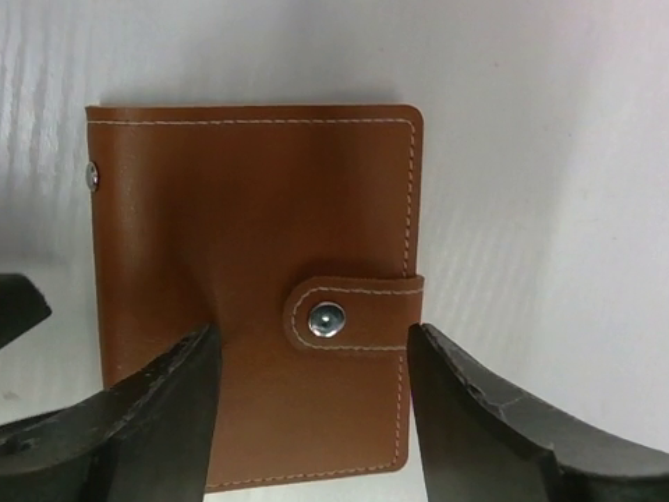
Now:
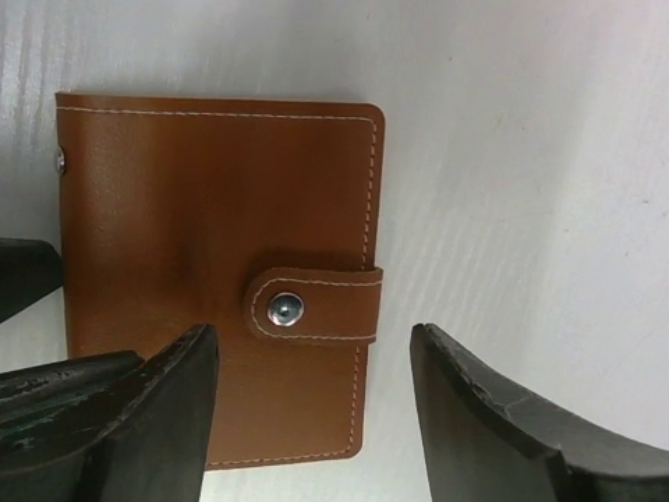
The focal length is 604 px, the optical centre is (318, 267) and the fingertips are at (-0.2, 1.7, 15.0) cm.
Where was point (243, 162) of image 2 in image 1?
[277, 170]
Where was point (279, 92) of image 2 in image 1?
[312, 97]
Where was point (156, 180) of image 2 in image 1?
[187, 191]
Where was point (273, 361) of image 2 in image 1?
[315, 374]
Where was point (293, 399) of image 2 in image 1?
[341, 412]
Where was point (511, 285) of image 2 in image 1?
[558, 296]
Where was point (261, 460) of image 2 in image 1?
[305, 475]
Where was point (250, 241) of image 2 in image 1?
[289, 251]
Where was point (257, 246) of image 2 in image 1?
[297, 255]
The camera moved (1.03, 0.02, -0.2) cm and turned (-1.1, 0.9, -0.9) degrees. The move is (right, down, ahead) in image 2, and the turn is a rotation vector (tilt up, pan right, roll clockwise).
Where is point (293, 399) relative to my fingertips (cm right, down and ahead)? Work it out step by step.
Match in image 1: (341, 412)
Lens distortion: small
Without the rotation = (341, 412) rotated by (1.1, -0.9, 0.9) degrees = (329, 400)
Shift in x = 329 - 293 = 36 px
Pixels from centre = 329 - 318 = 11 px
Depth = (focal length * move right - pixels from centre * move ahead) / shift = (604 * 1.03 - 11 * (-0.2)) / 36 = (622.12 - (-2.2)) / 36 = 624.32 / 36 = 17.3 cm
Right of the camera = (x - centre x) * depth / focal length = (293 - 318) * 17.3 / 604 = -0.7 cm
Down from the camera = (y - centre y) * depth / focal length = (399 - 267) * 17.3 / 604 = 3.8 cm
From the fingertips = (right, down, depth) - fingertips = (-0.7, 3.8, 17.3) - (-0.2, 1.7, 15.0) = (-0.5, 2.1, 2.3) cm
Would the fingertips close on that exact spot? no
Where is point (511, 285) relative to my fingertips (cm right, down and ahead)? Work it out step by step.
Match in image 1: (558, 296)
Lens distortion: small
Without the rotation = (558, 296) rotated by (1.1, -0.9, 0.9) degrees = (547, 288)
Shift in x = 547 - 511 = 36 px
Pixels from centre = 547 - 318 = 229 px
Depth = (focal length * move right - pixels from centre * move ahead) / shift = (604 * 1.03 - 229 * (-0.2)) / 36 = (622.12 - (-45.8)) / 36 = 667.92 / 36 = 18.6 cm
Right of the camera = (x - centre x) * depth / focal length = (511 - 318) * 18.6 / 604 = 5.9 cm
Down from the camera = (y - centre y) * depth / focal length = (285 - 267) * 18.6 / 604 = 0.6 cm
From the fingertips = (right, down, depth) - fingertips = (5.9, 0.6, 18.6) - (-0.2, 1.7, 15.0) = (6.1, -1.1, 3.6) cm
Would the fingertips close on that exact spot? no
